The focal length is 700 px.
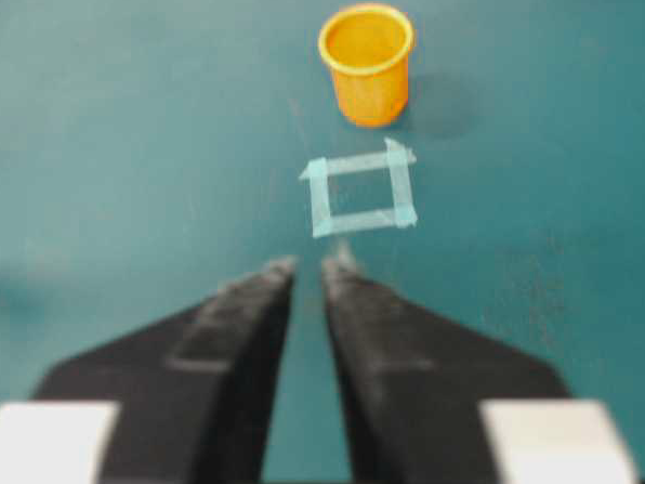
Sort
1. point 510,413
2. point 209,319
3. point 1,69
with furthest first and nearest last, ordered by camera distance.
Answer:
point 1,69 > point 209,319 > point 510,413

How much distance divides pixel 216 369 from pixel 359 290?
0.041 m

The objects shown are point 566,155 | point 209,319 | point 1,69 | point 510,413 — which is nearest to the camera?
point 510,413

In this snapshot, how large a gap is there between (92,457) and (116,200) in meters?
0.312

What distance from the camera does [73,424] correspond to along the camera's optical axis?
7.8cm

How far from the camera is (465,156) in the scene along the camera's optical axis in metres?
0.353

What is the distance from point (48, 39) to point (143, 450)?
0.427 meters

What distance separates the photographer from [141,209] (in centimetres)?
36.9

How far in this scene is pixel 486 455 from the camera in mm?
77

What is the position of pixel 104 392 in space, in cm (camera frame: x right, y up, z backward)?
(-2.5, -1.7, -8.1)

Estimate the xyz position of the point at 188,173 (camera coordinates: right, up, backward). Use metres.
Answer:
(-0.071, 0.036, -0.375)

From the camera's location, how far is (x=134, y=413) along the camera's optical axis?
0.259 ft

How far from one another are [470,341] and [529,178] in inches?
10.30

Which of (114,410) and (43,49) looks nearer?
(114,410)

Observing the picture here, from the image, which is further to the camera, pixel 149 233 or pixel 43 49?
pixel 43 49

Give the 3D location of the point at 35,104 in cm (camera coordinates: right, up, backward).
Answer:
(-17.2, 8.2, -42.0)

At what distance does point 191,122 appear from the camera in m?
0.391

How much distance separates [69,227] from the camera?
14.62 inches

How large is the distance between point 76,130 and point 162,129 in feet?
0.176

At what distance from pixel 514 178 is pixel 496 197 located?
0.014m

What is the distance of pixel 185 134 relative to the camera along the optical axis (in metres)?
0.388

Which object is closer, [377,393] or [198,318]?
[377,393]

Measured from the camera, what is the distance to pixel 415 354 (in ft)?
0.298
